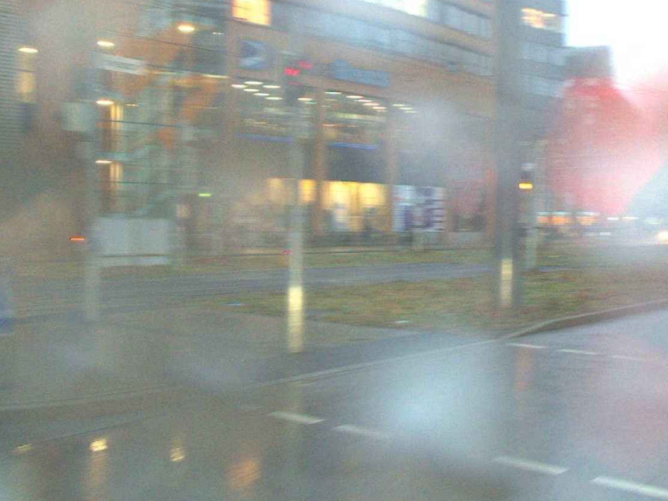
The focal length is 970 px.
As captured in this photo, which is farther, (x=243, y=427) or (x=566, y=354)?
(x=566, y=354)

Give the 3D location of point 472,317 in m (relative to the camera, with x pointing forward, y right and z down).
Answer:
(13.57, 1.94, 0.90)

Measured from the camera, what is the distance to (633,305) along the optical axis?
15.7 m

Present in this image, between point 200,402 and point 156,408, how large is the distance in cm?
42

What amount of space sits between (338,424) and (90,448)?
6.39ft

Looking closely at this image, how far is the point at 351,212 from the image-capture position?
70.6 meters

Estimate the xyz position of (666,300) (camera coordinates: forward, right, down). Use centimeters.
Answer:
(1676, 582, 84)

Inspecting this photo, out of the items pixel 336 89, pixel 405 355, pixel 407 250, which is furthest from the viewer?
pixel 336 89

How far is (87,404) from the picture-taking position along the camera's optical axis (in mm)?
7699

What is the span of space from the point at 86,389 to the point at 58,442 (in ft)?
1.75

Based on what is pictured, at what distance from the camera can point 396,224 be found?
73709mm

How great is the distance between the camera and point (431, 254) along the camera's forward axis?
4120cm

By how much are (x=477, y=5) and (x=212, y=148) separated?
10947 millimetres

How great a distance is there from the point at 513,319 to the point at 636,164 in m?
65.7

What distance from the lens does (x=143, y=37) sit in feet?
45.0

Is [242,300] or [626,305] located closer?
[626,305]

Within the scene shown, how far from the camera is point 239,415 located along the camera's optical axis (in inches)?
303

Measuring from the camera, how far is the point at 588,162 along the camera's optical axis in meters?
78.3

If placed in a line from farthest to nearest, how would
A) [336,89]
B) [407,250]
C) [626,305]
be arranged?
1. [336,89]
2. [407,250]
3. [626,305]

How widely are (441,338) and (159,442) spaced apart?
198 inches

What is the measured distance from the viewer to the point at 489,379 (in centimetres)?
939

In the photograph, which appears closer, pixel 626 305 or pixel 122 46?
pixel 122 46

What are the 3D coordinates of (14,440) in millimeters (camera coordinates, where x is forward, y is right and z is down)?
(7906, -2500, 1417)
